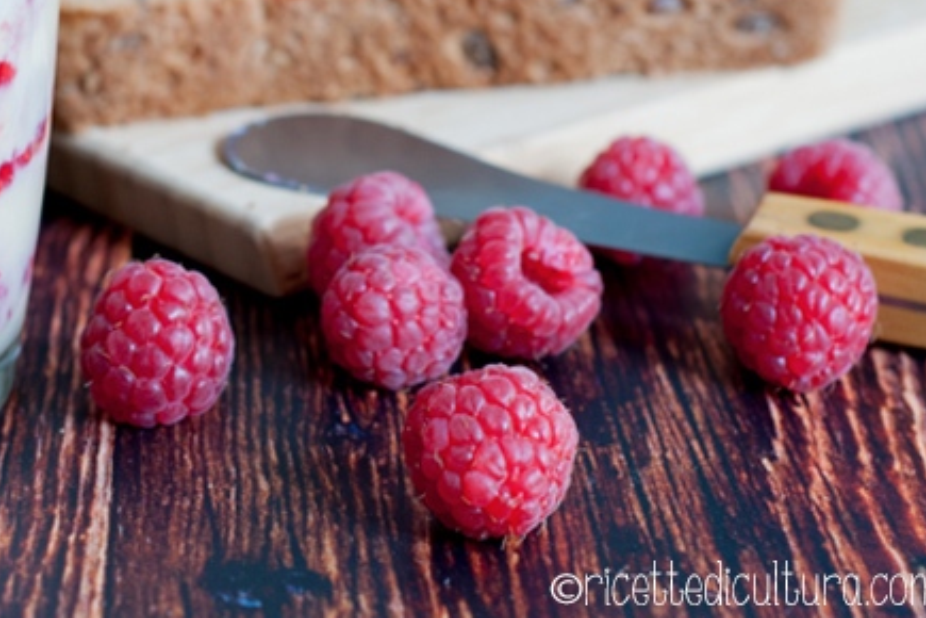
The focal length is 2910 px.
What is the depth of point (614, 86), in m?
0.40
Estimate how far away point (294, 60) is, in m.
0.40
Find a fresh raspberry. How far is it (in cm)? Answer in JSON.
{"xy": [490, 450], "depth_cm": 30.4}
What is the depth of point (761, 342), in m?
0.33
